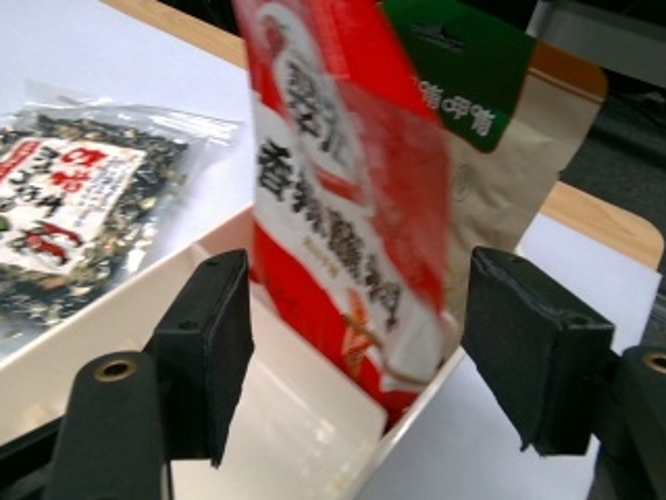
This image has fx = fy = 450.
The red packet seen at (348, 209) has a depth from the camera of 165 millimeters.
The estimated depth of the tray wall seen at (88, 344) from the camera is 214 millimeters.
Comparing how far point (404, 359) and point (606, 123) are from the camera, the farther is point (606, 123).
